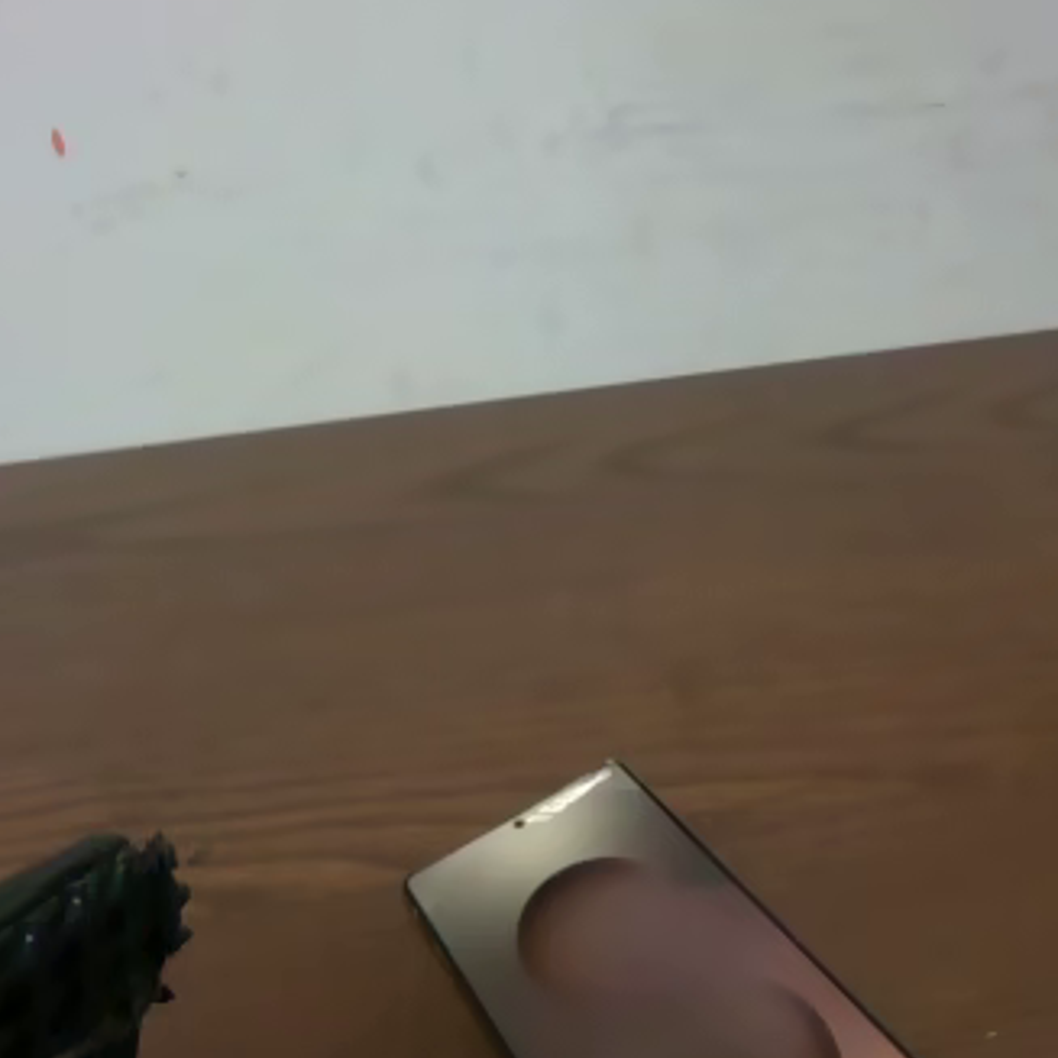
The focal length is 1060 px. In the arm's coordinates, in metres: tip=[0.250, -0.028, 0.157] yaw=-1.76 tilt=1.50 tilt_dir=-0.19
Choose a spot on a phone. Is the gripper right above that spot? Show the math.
Phone: at (655, 998)
Where the gripper would land: below the image
Error right in the image: about -0.013 m
Error up in the image: about 0.107 m
Image right, in the arm's axes = (cos(yaw), sin(yaw)) = (cos(-1.76), sin(-1.76)) = (-0.188, -0.982)
Image up, in the arm's axes = (-sin(yaw), cos(yaw)) = (0.982, -0.188)
Move = error right * image right + error up * image up = -0.013 * (-0.188, -0.982) + 0.107 * (0.982, -0.188) = (0.108, -0.007) m
New position = tip + move = (0.250, -0.028) + (0.108, -0.007) = (0.358, -0.035) m
Distance to move = sqrt(0.108^2 + (-0.007)^2) = 0.108 m
Lined up (within 0.02 m)? 0.108 >= 0.02, so no
